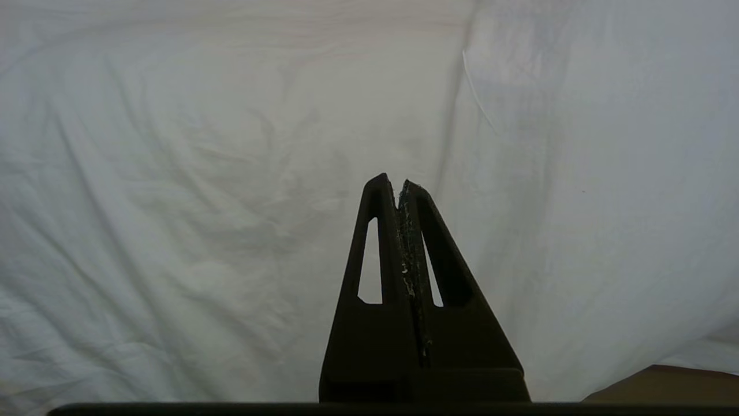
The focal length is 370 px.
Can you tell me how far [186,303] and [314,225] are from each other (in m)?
0.143

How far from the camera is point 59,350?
384 mm

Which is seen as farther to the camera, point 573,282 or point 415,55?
point 415,55

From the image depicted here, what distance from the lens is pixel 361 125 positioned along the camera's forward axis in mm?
325

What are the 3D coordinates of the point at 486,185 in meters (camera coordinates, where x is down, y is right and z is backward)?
(-0.018, 0.092, -0.291)

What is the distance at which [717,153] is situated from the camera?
25.7 cm

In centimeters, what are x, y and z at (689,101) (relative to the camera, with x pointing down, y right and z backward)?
(-7.8, 23.3, -26.6)

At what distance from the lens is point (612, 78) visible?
278 mm

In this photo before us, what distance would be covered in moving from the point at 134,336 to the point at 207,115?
8.84 inches

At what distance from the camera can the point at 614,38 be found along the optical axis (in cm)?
29.0

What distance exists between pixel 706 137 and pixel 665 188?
0.156 ft

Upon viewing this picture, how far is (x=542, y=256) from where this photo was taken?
27.1 cm

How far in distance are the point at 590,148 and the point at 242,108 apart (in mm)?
290

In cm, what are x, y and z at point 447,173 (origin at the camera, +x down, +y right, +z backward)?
(-2.9, 6.4, -30.5)

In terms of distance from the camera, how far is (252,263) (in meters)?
0.341

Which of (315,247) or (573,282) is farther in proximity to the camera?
(315,247)

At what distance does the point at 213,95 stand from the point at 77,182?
14.6 cm

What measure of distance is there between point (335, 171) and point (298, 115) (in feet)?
0.205

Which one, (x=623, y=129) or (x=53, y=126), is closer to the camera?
(x=623, y=129)

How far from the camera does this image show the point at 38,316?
37.9 centimetres

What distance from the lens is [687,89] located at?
0.878 ft
